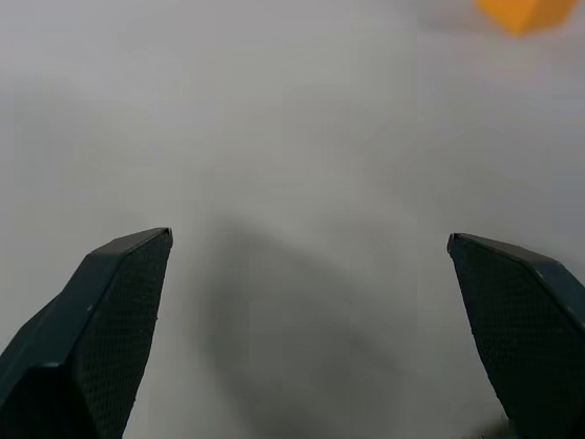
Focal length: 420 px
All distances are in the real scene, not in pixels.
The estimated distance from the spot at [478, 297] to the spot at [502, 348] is 1.4 centimeters.
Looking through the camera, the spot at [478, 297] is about 9.0 centimeters away.
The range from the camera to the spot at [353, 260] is 11.3 centimeters.
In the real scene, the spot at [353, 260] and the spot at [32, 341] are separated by 7.7 centimeters, point to point.
